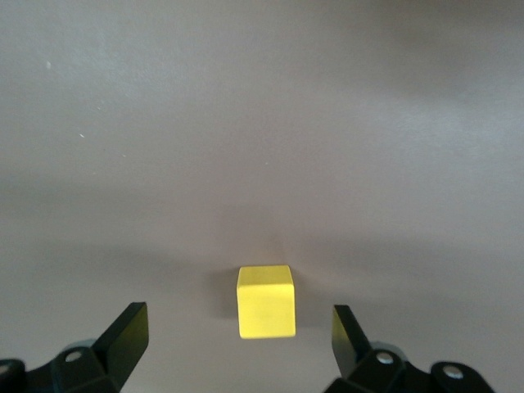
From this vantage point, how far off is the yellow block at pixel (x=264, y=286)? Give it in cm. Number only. 26.8
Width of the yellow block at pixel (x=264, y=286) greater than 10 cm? nope
